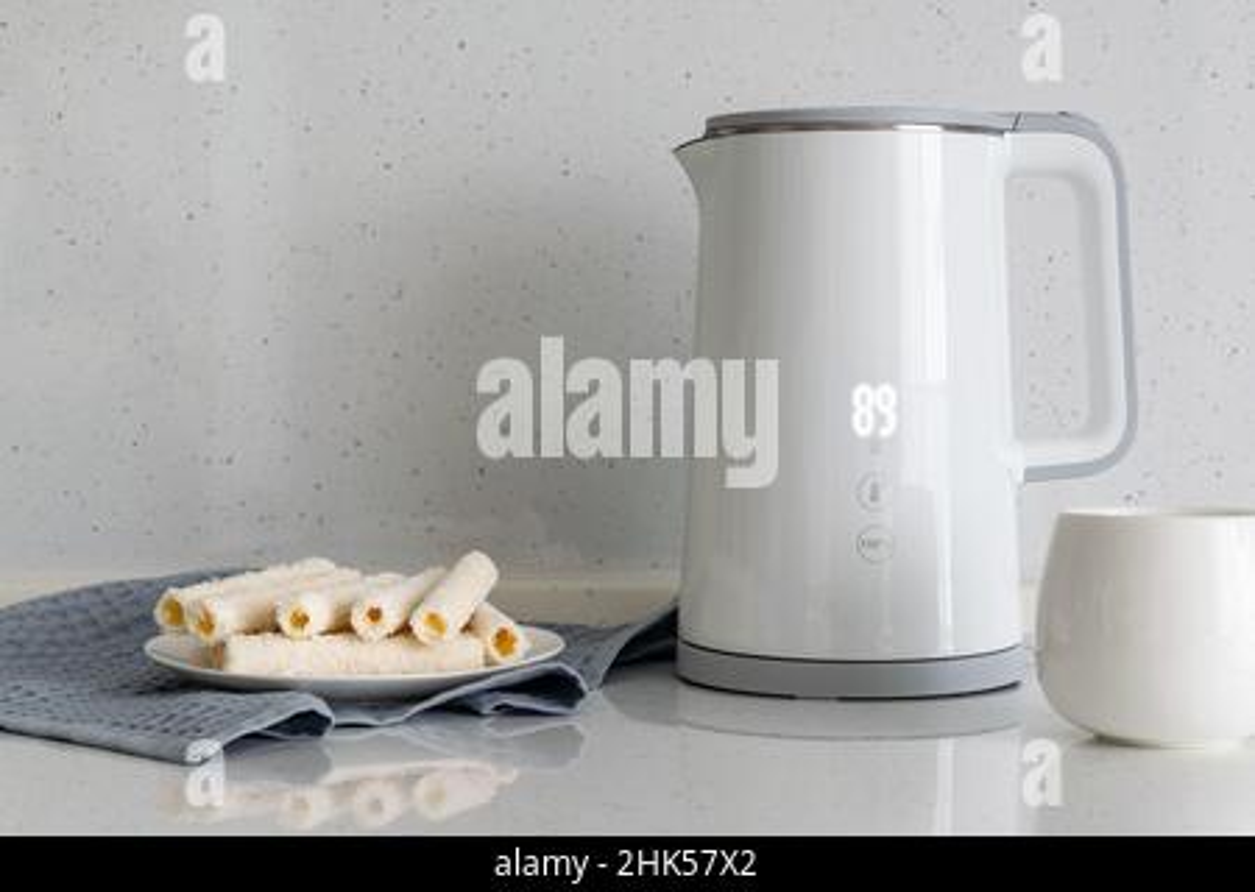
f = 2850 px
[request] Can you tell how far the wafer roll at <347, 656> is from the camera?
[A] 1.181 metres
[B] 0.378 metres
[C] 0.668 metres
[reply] [A] 1.181 metres
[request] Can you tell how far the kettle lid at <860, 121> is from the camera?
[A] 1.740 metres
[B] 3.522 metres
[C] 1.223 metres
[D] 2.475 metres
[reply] [C] 1.223 metres
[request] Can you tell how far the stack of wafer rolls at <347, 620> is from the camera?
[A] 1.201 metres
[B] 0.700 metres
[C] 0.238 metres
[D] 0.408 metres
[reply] [A] 1.201 metres
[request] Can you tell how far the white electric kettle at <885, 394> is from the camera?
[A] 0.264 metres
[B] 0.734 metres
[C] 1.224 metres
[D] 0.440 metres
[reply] [C] 1.224 metres
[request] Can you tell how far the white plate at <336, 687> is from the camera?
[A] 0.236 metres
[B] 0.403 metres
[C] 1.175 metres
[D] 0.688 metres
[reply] [C] 1.175 metres
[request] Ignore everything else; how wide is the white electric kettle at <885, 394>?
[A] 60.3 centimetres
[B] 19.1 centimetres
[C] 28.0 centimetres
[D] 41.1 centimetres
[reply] [B] 19.1 centimetres
